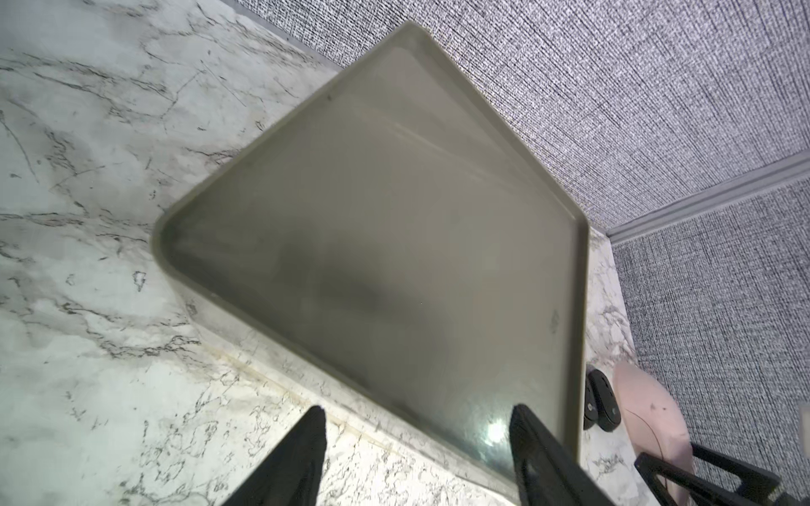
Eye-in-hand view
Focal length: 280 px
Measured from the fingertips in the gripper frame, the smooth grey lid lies 11 mm to the left, 41 mm up and 53 mm forward.
